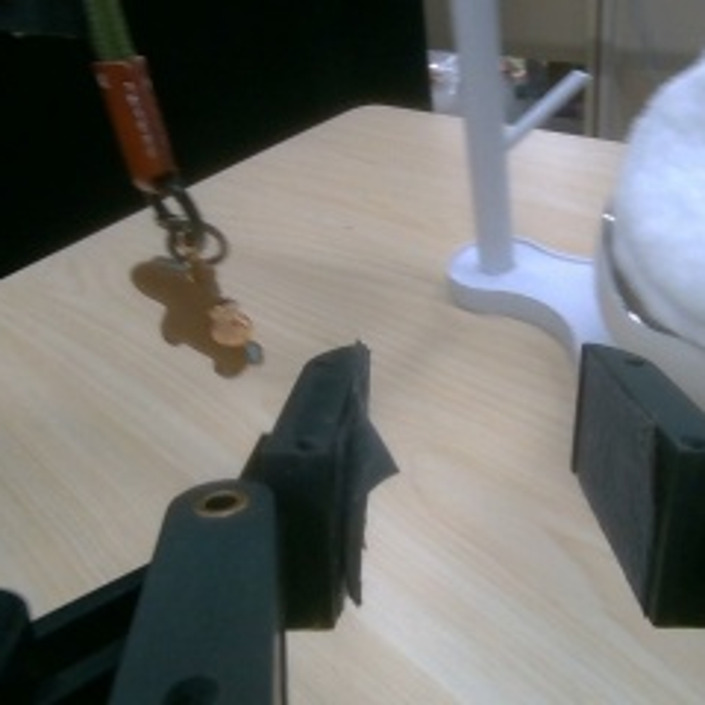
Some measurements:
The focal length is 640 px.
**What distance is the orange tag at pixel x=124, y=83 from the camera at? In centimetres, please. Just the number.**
18.2

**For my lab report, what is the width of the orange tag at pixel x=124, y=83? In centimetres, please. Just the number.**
1.4

